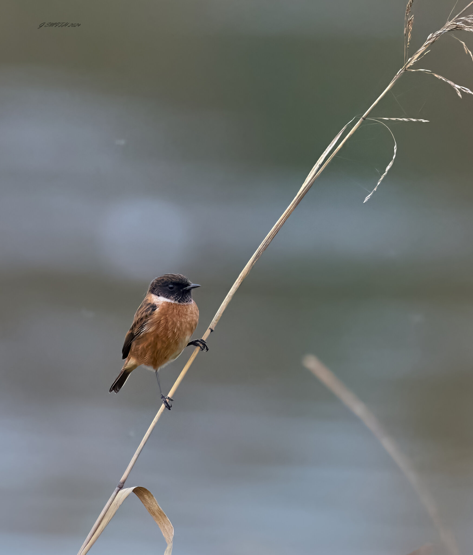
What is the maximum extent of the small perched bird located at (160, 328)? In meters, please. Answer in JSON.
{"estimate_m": 0.115}

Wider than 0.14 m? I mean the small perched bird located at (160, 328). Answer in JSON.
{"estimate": false}

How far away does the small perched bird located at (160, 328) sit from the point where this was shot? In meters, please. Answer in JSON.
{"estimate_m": 0.452}

